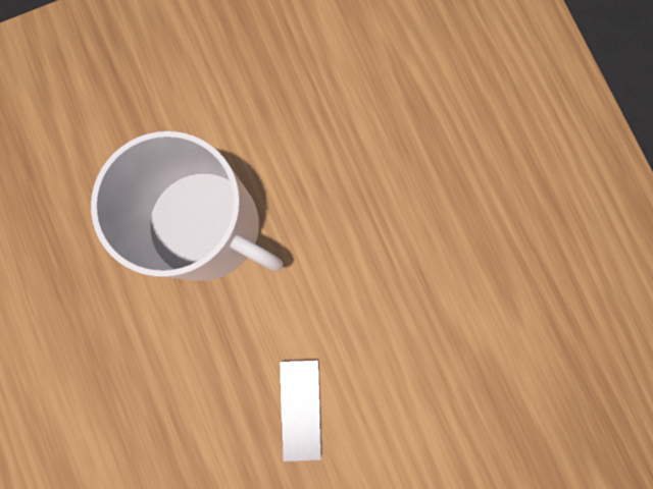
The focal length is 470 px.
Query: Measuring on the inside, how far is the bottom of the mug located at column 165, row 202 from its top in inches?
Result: 3.6
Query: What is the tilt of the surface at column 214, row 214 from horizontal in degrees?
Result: 0
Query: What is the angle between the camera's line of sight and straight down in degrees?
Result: 6
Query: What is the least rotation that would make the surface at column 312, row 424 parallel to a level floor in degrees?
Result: 0
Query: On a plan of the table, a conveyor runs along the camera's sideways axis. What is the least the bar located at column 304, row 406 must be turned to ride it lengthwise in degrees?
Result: 88
